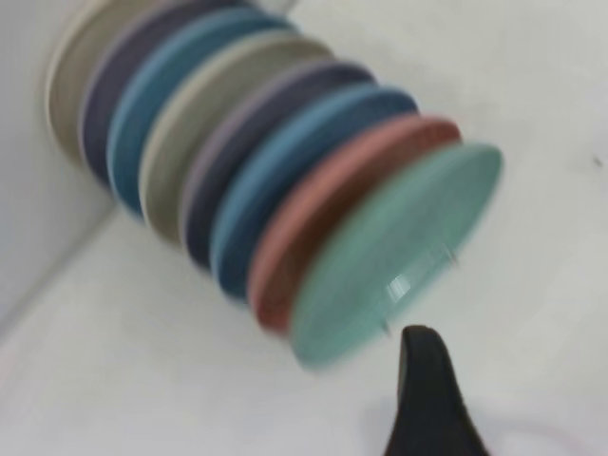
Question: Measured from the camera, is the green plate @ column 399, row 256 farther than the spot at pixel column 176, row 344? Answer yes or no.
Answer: No.

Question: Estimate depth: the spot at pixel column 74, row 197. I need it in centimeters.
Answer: Roughly 53 cm from the viewpoint.

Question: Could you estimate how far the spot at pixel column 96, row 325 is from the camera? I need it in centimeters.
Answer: It's 55 cm away.

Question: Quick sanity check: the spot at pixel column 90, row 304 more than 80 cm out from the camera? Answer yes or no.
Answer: No.

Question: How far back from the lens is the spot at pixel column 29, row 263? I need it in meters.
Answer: The depth is 0.54 m.

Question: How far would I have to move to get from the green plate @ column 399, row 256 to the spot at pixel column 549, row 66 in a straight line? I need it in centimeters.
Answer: About 24 cm.

